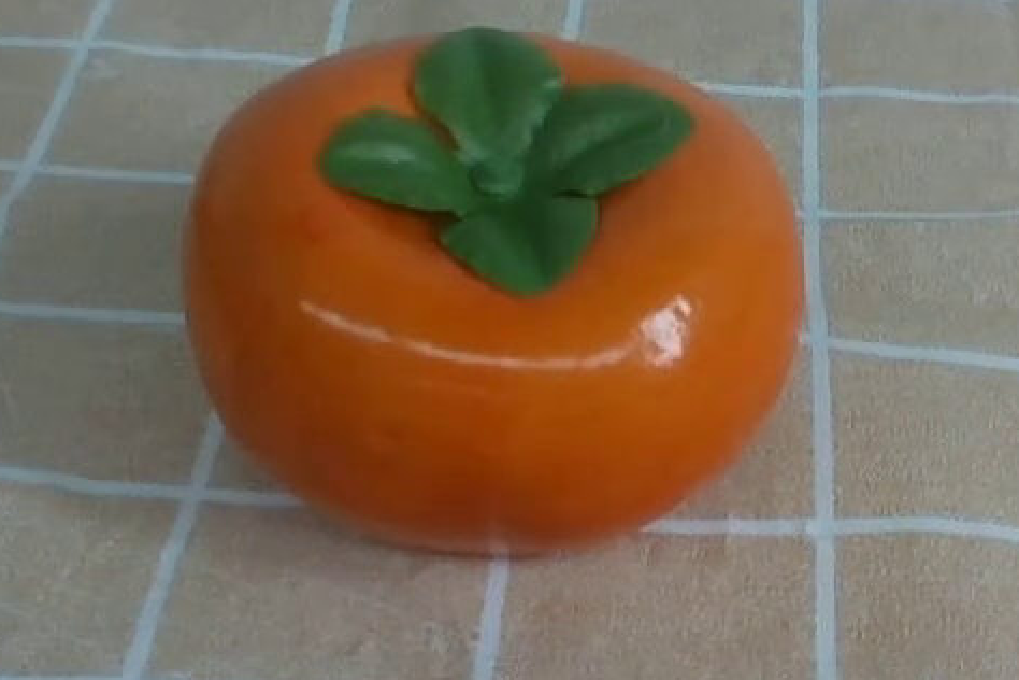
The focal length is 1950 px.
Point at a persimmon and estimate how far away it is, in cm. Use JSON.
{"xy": [493, 237], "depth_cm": 26.2}
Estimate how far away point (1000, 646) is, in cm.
28.4
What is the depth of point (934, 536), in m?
0.298
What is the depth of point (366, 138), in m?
0.268
